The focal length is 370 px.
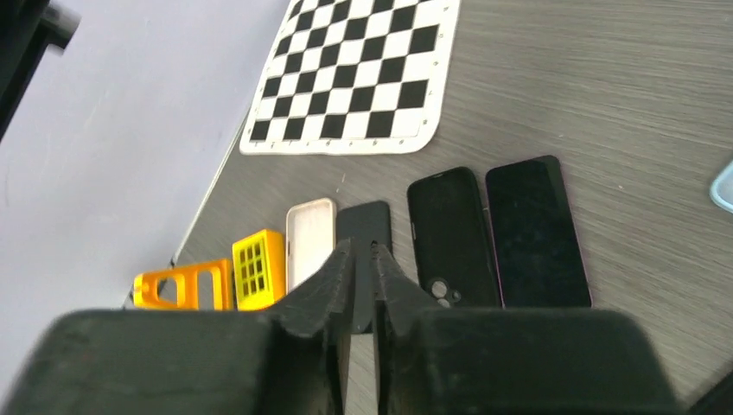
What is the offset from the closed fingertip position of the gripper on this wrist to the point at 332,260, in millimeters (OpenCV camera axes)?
(-8, 0, -31)

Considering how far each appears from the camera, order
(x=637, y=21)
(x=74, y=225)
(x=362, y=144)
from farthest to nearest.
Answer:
(x=74, y=225) → (x=362, y=144) → (x=637, y=21)

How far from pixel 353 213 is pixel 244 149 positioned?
254mm

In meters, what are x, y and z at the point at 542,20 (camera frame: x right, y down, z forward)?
(0.181, -0.196, 0.385)

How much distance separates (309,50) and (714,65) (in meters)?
0.476

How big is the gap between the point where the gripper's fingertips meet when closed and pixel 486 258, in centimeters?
23.7

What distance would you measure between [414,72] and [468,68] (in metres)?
0.067

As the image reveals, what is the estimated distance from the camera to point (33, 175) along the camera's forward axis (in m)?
0.507

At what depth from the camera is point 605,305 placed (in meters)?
0.301

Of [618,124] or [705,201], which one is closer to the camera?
[705,201]

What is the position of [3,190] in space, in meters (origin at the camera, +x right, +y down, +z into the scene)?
(-0.484, -0.024, 0.492)

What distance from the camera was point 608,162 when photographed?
0.324m

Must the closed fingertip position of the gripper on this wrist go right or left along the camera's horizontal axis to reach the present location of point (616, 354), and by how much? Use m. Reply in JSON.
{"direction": "right", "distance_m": 0.025}

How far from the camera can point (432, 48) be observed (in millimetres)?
448

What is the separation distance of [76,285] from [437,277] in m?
0.597

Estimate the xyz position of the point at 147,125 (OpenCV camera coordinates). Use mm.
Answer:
(-349, -131, 585)

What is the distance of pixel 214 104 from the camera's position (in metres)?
0.650

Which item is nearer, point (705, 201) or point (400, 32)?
point (705, 201)

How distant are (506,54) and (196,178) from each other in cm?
55.4

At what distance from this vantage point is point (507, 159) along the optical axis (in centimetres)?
37.1

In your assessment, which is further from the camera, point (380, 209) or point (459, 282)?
point (380, 209)

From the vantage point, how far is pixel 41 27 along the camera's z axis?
0.155m

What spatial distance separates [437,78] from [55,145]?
0.522 meters

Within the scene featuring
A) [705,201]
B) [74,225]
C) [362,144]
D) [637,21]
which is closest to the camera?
[705,201]

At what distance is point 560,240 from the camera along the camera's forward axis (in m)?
0.323

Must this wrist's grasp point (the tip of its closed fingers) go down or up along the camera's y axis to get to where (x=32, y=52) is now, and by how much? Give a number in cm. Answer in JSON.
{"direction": "up", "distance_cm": 8.1}

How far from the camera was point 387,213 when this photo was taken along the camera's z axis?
42.5cm
